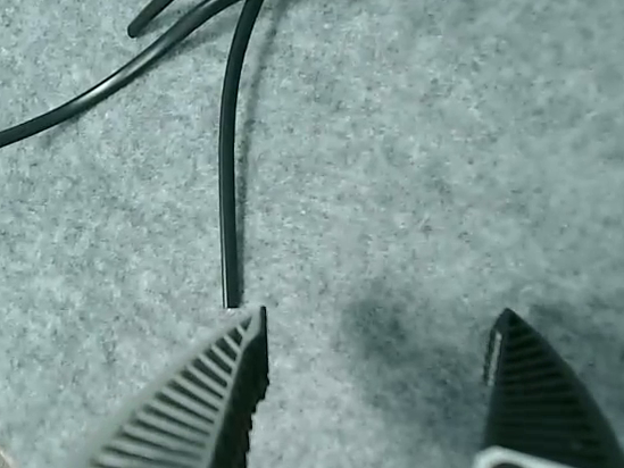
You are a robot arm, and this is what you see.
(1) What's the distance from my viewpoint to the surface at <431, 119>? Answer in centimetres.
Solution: 14.4 cm
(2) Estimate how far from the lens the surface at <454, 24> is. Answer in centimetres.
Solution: 14.5 cm
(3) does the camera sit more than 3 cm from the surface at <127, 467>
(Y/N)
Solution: Y
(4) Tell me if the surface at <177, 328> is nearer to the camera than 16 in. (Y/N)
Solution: Y
